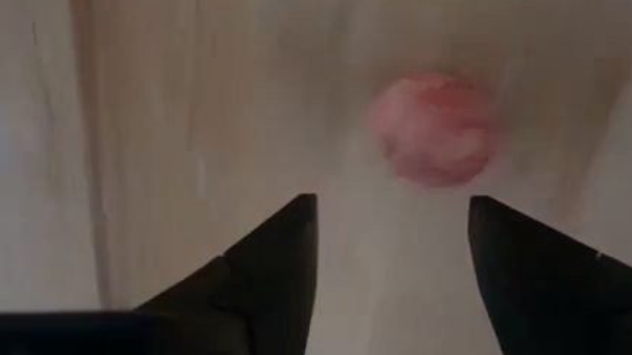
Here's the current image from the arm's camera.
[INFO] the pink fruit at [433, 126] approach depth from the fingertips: 12 mm.
